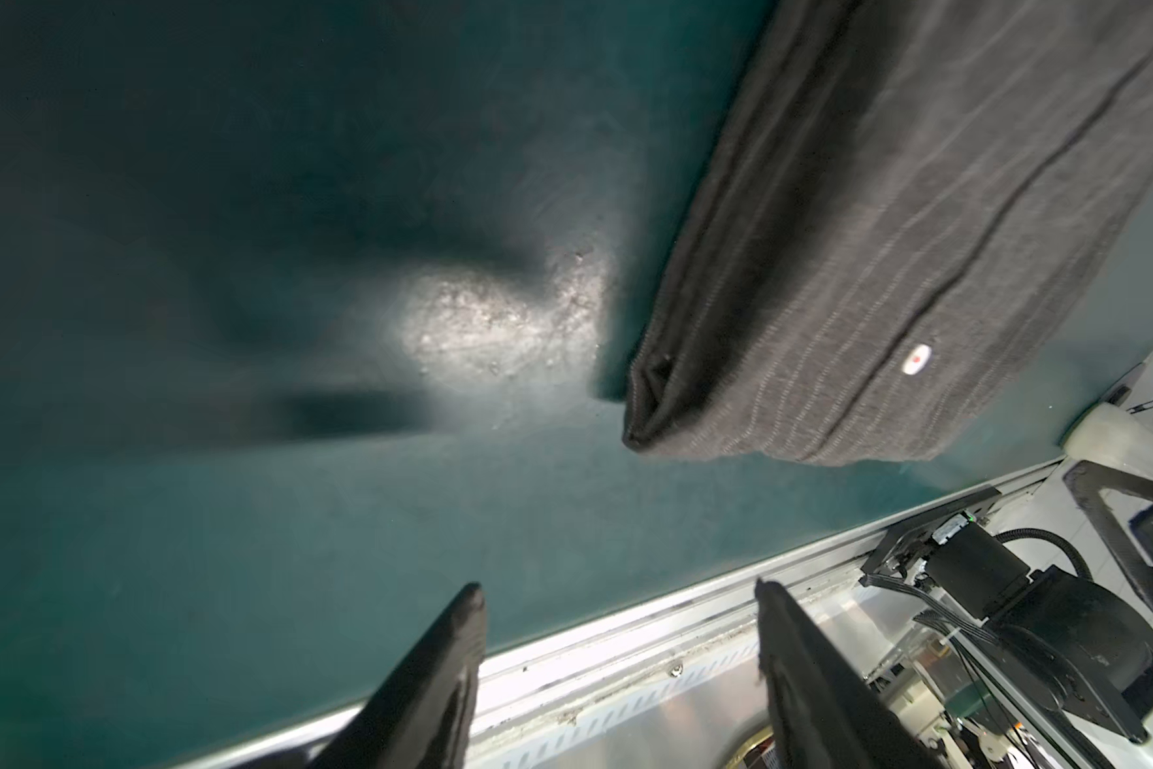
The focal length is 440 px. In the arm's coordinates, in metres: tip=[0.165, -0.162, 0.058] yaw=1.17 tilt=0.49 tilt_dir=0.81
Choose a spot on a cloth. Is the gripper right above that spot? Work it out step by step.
Cloth: at (951, 129)
Spot straight below the gripper: (539, 449)
Gap right in the picture ≈ 0.091 m
Gap up in the picture ≈ 0.080 m
Picture right, in the arm's axes = (cos(yaw), sin(yaw)) = (cos(1.17), sin(1.17)) = (0.390, 0.921)
Picture up, in the arm's axes = (-sin(yaw), cos(yaw)) = (-0.921, 0.390)
Move = gap right × picture right + gap up × picture up = 0.091 × (0.390, 0.921) + 0.080 × (-0.921, 0.390) = (-0.038, 0.115) m
New position = tip + move = (0.165, -0.162) + (-0.038, 0.115) = (0.127, -0.047) m
Distance to move = √((-0.038)² + 0.115²) = 0.121 m
Lined up (within 0.02 m)? 0.121 ≥ 0.02, so no
